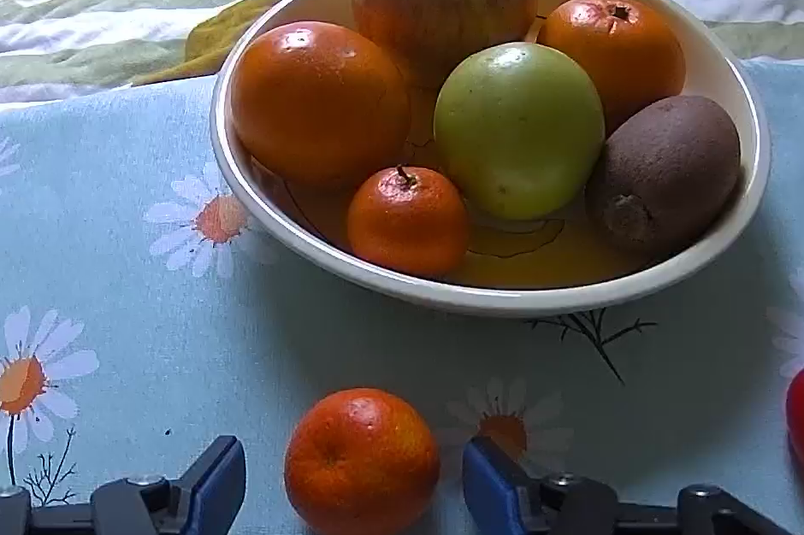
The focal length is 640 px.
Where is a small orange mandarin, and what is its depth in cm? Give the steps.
Position in the image: (363, 464)
Edge pixels: (285, 465), (440, 465)
Size in the image = 440 − 285 = 155 px
True size ≈ 3.7 cm
Distance = focal length × true size / size in the image = 640 × 3.7 / 155 = 15.3 cm
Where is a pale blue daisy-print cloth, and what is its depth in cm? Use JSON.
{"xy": [102, 253], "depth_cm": 22.8}
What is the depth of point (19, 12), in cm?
73.9
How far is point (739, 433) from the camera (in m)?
0.161
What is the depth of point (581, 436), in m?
0.169
